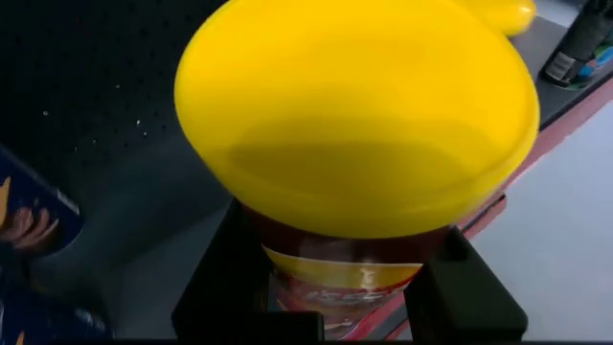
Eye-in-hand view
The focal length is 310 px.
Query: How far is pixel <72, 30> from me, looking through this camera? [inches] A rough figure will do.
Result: 12
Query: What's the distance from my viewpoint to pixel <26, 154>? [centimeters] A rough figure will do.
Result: 35
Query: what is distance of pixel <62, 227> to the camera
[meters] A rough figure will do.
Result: 0.31
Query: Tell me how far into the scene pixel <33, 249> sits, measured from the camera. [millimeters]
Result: 300
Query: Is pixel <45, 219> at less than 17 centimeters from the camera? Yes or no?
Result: No
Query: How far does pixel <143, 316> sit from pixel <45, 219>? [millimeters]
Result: 133
